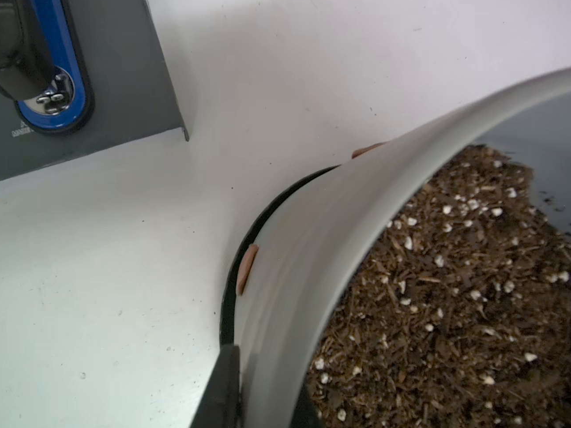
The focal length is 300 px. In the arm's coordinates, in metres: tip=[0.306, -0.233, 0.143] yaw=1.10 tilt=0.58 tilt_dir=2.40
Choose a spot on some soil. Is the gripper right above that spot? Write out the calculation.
Soil: pixel (470, 357)
Going straight down, the gripper lands at: (258, 359)
Error right in the image ≈ 0.098 m
Error up in the image ≈ -0.014 m
Image right, in the arm's axes = (cos(yaw), sin(yaw)) = (cos(1.10), sin(1.10)) = (0.454, 0.891)
Image up, in the arm's axes = (-sin(yaw), cos(yaw)) = (-0.891, 0.454)
Move = error right · image right + error up · image up = 0.098 · (0.454, 0.891) + (-0.014) · (-0.891, 0.454) = (0.057, 0.081) m
New position = tip + move = (0.306, -0.233) + (0.057, 0.081) = (0.363, -0.152) m
Length of the move = √(0.057² + 0.081²) = 0.099 m
Lined up (within 0.02 m)? 0.099 ≥ 0.02, so no
